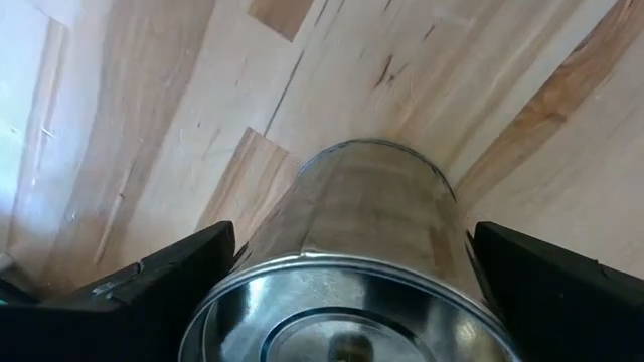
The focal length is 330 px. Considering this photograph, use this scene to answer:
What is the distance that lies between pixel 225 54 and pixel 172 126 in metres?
0.04

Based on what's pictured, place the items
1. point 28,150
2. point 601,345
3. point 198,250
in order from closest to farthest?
point 601,345, point 198,250, point 28,150

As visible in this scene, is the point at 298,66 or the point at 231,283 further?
the point at 298,66

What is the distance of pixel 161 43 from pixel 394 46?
9.8 centimetres

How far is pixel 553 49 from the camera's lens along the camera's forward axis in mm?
116

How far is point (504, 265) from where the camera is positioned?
0.291 feet

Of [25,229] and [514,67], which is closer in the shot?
[514,67]

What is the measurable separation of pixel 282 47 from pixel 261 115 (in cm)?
2.9

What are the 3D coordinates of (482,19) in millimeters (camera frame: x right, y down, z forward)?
(57, -59, 116)

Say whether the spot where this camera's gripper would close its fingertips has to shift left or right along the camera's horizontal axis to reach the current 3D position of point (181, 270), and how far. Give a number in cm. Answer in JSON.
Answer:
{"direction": "left", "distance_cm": 4.3}

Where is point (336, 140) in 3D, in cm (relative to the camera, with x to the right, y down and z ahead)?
(0.5, -1.9, 14.0)

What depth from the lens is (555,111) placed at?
0.401ft

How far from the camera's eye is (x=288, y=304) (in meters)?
0.07

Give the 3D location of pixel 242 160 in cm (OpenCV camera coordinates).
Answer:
(-3.8, -1.1, 15.0)

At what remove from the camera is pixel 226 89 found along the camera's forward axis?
140 mm

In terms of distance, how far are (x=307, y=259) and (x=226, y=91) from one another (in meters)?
0.10

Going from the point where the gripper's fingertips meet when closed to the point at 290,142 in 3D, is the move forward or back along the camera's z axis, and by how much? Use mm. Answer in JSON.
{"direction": "forward", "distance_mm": 34}

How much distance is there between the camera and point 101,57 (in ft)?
0.47

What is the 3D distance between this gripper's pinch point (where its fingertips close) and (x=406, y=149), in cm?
4.9

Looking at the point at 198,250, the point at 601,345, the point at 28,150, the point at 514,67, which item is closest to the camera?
the point at 601,345

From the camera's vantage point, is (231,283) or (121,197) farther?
(121,197)

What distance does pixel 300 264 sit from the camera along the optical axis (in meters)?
0.07

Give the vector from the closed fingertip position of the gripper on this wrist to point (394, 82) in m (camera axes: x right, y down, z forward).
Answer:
(0.018, -0.059, 0.019)

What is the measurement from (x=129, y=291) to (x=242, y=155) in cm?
9.3

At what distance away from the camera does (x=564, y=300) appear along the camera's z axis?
0.232 feet

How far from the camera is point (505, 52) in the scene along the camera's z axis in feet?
0.39

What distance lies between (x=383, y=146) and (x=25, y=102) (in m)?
0.17
